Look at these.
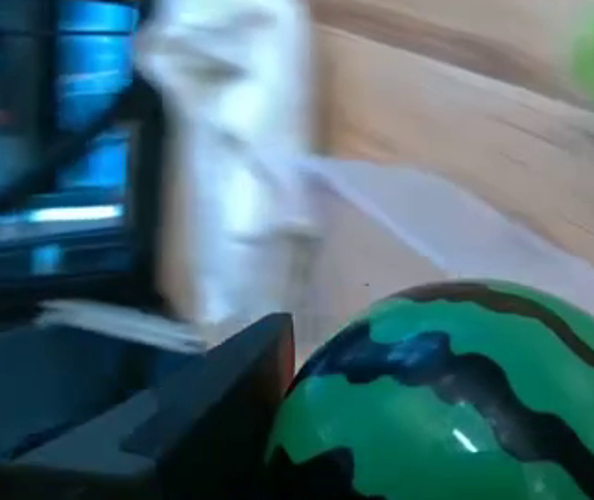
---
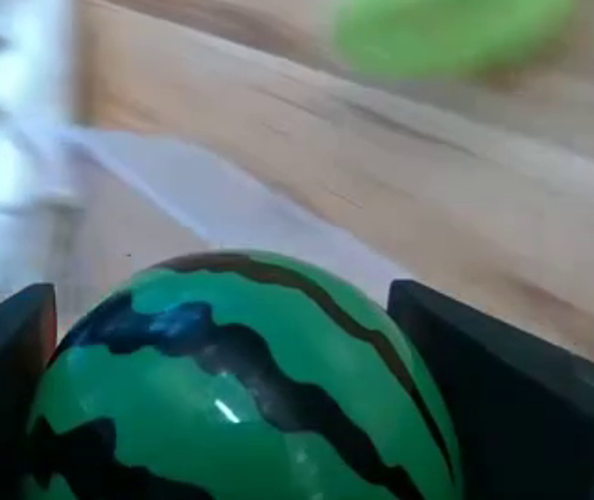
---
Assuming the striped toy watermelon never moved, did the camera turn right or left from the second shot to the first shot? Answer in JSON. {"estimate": "left"}
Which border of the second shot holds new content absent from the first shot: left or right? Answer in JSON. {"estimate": "right"}
